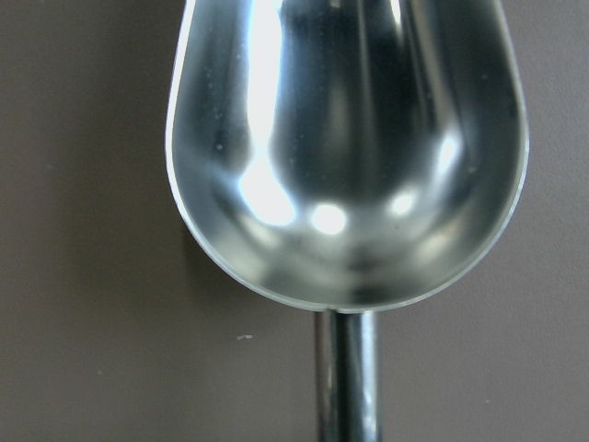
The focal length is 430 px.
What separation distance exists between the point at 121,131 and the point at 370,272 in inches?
4.04

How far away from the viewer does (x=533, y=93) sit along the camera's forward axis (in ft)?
0.497

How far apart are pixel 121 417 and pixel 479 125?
0.172 m

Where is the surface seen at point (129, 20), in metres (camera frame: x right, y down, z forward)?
(-0.059, -0.071, 0.151)

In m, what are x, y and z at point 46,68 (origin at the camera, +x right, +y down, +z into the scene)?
(-0.090, -0.055, 0.154)

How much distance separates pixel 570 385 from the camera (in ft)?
0.532

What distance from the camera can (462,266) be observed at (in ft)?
0.454

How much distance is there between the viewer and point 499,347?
161mm

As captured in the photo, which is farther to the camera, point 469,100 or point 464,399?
point 464,399

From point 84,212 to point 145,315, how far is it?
0.045m

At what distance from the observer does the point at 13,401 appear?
0.549ft

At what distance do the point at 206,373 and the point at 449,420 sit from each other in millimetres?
96

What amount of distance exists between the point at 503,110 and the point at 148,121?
0.407 ft

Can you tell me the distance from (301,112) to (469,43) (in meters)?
0.060

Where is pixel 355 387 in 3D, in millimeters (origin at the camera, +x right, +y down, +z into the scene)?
(22, 61, 155)

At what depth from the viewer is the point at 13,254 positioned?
16.1 centimetres

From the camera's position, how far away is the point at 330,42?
143 millimetres

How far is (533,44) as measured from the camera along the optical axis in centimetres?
14.9

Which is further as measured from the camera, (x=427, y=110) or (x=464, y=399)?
(x=464, y=399)

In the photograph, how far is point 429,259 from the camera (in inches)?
5.50
